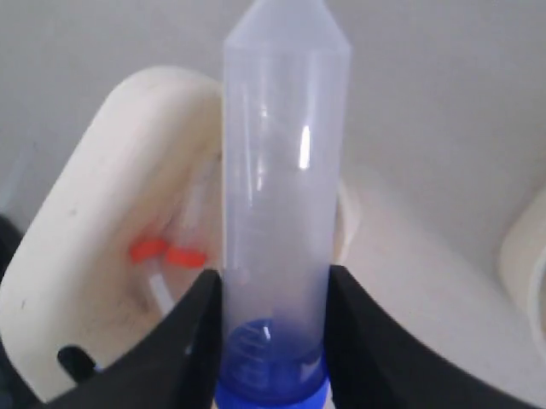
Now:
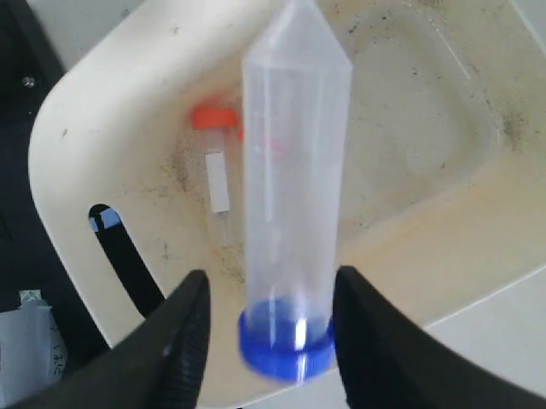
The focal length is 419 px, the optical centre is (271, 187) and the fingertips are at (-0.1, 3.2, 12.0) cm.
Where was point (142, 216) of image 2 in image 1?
[106, 345]
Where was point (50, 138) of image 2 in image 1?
[12, 312]
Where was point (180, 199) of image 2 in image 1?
[143, 321]
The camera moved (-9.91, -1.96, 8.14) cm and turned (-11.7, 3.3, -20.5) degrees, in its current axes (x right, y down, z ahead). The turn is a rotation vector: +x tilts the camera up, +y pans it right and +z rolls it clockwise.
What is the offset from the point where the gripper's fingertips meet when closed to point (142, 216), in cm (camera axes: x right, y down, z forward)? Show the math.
In image 1: (106, 345)
Lens distortion: small
Corrected for the turn = (106, 345) rotated by (11.7, -3.3, 20.5) degrees = (55, 188)
Disparity in x = 55 - 142 = -87 px
Pixels from centre = 55 - 271 = -216 px
Depth = (focal length * move right - pixels from centre * move ahead) / disparity = (419 * (-9.91) - (-216) * 8.14) / (-87) = (-4152.29 - (-1758.24)) / (-87) = -2394.05 / (-87) = 27.5 cm
Right of the camera = (x - centre x) * depth / focal length = (142 - 271) * 27.5 / 419 = -8.5 cm
Down from the camera = (y - centre y) * depth / focal length = (216 - 187) * 27.5 / 419 = 1.9 cm
From the fingertips = (right, down, depth) - fingertips = (-8.5, 1.9, 27.5) - (-0.1, 3.2, 12.0) = (-8.4, -1.3, 15.5) cm
Between the fingers? no
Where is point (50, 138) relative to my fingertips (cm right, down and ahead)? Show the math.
In image 1: (12, 312)
Lens distortion: small
Corrected for the turn = (12, 312) rotated by (11.7, -3.3, 20.5) degrees = (-31, 124)
Disparity in x = -31 - 50 = -81 px
Pixels from centre = -31 - 271 = -302 px
Depth = (focal length * move right - pixels from centre * move ahead) / disparity = (419 * (-9.91) - (-302) * 8.14) / (-81) = (-4152.29 - (-2458.28)) / (-81) = -1694.01 / (-81) = 20.9 cm
Right of the camera = (x - centre x) * depth / focal length = (50 - 271) * 20.9 / 419 = -11.0 cm
Down from the camera = (y - centre y) * depth / focal length = (138 - 187) * 20.9 / 419 = -2.4 cm
From the fingertips = (right, down, depth) - fingertips = (-11.0, -2.4, 20.9) - (-0.1, 3.2, 12.0) = (-10.9, -5.6, 8.9) cm
Between the fingers? no
